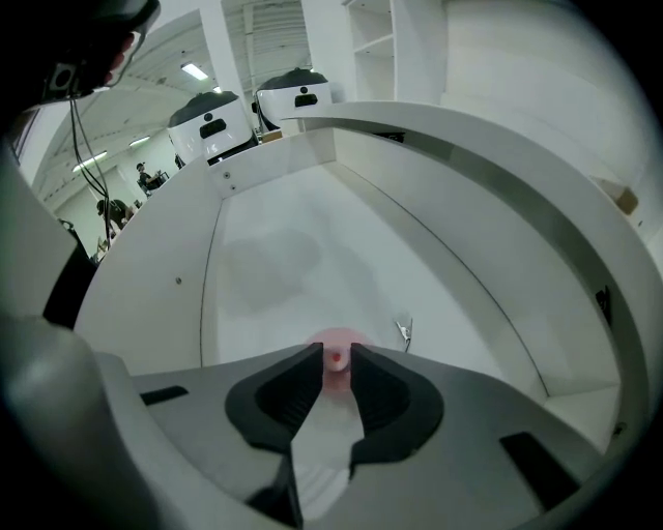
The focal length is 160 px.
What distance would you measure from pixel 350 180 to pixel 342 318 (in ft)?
0.828

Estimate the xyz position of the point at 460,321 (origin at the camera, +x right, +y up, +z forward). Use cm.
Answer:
(11.5, -5.0, 11.3)

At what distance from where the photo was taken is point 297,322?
13.2cm

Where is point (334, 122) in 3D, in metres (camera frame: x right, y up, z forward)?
(0.002, 0.325, 0.280)

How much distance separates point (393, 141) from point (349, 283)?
0.201m

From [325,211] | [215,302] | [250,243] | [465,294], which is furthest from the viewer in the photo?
[325,211]

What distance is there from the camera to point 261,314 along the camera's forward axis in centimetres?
13.9

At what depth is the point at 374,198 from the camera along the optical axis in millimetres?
230

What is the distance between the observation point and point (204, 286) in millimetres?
165

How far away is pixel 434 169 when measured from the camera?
13.1 cm

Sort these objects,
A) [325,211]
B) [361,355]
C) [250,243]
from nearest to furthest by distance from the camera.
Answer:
1. [361,355]
2. [250,243]
3. [325,211]

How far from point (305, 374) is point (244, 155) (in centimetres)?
38.4

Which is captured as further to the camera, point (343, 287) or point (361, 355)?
point (343, 287)

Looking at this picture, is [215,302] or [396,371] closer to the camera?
[396,371]

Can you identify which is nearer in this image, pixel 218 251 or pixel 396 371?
pixel 396 371

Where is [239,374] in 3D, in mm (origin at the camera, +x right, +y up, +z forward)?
(-41, -47, 54)

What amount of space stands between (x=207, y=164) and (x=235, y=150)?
86.1cm

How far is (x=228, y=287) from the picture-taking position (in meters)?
0.161

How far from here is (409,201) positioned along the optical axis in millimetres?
188

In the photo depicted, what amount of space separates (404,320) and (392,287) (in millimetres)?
33

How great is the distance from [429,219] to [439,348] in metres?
0.143

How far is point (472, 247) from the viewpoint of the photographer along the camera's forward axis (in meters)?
0.125

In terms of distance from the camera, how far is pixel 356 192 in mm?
245
